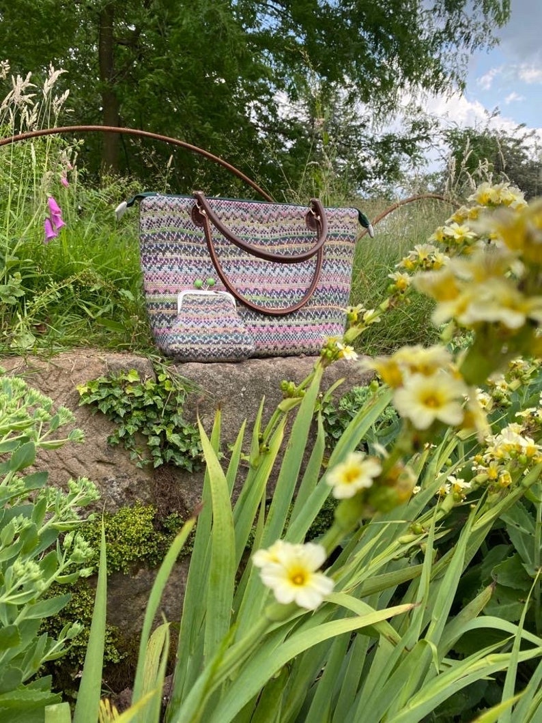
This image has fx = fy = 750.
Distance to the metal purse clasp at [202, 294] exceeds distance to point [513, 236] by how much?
73cm
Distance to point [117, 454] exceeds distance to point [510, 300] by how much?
64cm
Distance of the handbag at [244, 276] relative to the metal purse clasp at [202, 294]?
10cm
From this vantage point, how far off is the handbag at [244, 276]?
125cm
